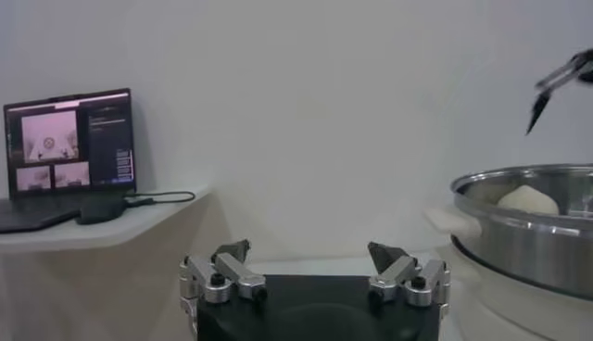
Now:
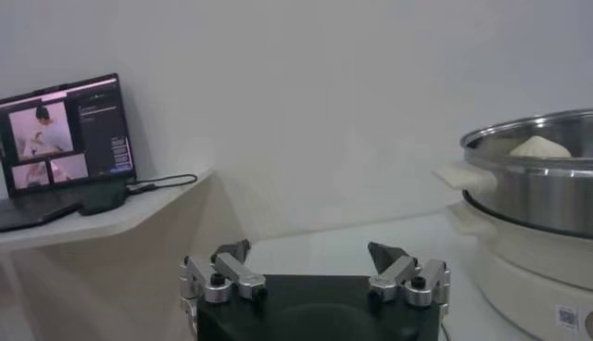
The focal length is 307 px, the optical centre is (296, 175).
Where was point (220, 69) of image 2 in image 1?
[229, 93]
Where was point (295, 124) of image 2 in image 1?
[295, 152]
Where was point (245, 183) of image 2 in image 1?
[242, 204]
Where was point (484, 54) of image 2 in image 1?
[482, 101]
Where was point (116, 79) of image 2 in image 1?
[128, 93]
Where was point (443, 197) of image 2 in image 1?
[435, 236]
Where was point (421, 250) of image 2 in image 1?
hidden
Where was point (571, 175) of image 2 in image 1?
[552, 231]
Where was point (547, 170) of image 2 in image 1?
[529, 224]
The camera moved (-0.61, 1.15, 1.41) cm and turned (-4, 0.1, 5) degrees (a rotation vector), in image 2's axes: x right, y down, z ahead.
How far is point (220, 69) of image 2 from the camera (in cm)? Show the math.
Same point in image 1: (229, 93)
Lens distortion: small
With the camera's turn undone = (229, 93) rotated by (4, -0.1, -5) degrees = (219, 76)
Disparity in y = 76 - 69 = 7 px, too small to triangulate
Depth ~ 67.6 cm
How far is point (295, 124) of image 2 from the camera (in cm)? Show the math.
Same point in image 1: (295, 152)
Lens distortion: small
With the camera's turn undone = (295, 152) rotated by (4, -0.1, -5) degrees = (291, 131)
Disparity in y = 131 - 124 = 7 px, too small to triangulate
Depth ~ 68.0 cm
